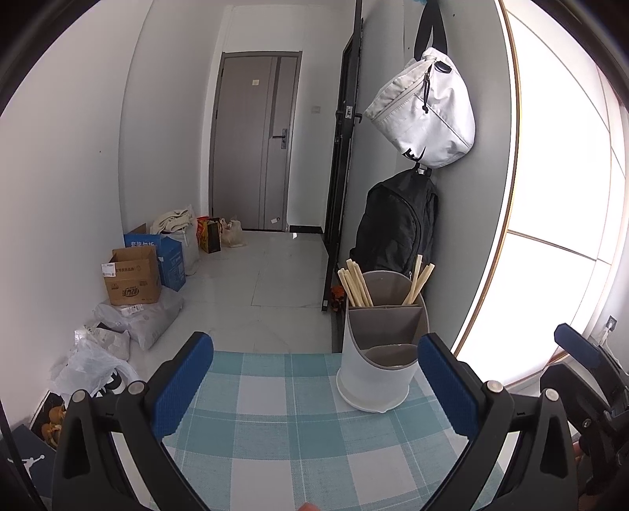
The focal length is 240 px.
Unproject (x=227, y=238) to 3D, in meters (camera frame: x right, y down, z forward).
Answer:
(-0.737, -0.255, 1.963)

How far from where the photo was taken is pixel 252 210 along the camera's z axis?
2474 mm

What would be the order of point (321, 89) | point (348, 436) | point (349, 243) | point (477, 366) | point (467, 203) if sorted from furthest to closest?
point (321, 89) → point (349, 243) → point (477, 366) → point (467, 203) → point (348, 436)

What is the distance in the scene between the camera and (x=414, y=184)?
52.0cm

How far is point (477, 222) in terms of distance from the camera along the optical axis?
0.39 meters

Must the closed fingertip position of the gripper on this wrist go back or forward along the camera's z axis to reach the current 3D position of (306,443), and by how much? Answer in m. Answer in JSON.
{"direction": "forward", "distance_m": 0.120}

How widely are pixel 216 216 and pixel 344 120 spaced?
1994 mm

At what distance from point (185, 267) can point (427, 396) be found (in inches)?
58.38

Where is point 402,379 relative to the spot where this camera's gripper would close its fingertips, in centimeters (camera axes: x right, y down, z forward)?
(11.2, 10.6, 13.8)

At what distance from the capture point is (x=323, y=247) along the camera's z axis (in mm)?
2182

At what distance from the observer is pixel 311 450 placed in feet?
0.79

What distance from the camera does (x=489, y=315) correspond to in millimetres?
428

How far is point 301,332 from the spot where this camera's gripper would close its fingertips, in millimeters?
1004

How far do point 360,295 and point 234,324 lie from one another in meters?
0.93

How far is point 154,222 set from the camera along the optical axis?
1.25 meters

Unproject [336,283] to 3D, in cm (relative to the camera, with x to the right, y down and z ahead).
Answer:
(14.0, 9.3, 151.9)

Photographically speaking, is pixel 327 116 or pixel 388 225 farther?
pixel 327 116

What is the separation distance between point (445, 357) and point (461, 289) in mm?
442

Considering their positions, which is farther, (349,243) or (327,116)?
(327,116)

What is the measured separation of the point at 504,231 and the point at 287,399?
1.551 feet

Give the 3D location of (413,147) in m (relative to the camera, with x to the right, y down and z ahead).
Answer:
(0.208, -0.253, 0.431)

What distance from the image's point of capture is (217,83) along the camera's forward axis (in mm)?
1794

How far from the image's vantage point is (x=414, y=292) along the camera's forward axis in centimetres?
31.3

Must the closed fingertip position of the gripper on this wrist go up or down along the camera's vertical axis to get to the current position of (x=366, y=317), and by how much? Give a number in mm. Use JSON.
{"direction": "down", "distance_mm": 28}

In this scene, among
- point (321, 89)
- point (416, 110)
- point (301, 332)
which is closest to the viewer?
point (416, 110)

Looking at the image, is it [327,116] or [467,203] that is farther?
[327,116]

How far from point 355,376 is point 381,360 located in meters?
0.04
